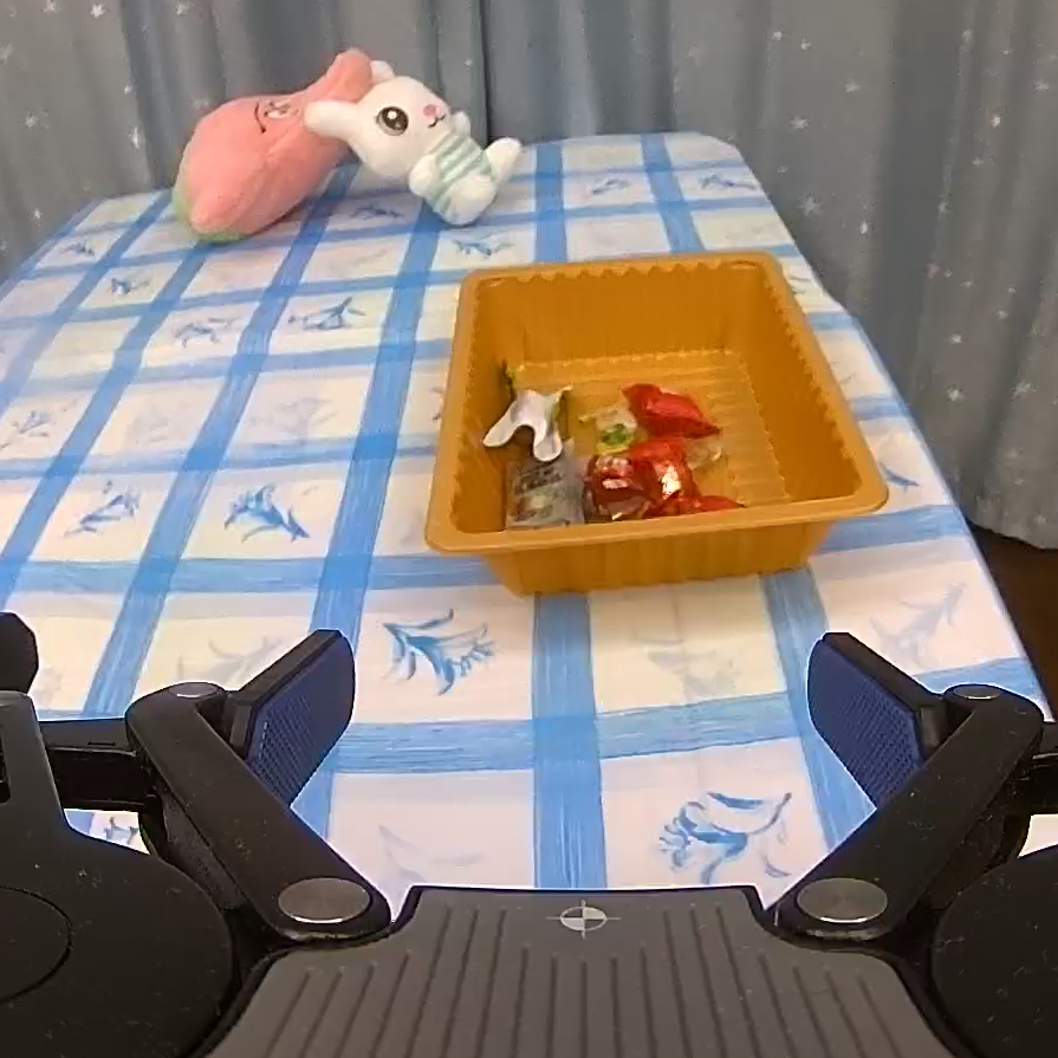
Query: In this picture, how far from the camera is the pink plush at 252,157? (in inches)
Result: 29.7
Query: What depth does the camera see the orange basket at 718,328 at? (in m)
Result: 0.603
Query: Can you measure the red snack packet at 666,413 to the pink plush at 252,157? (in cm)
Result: 49.3
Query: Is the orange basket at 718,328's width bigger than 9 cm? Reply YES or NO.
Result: YES.
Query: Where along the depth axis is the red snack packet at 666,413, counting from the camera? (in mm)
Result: 513
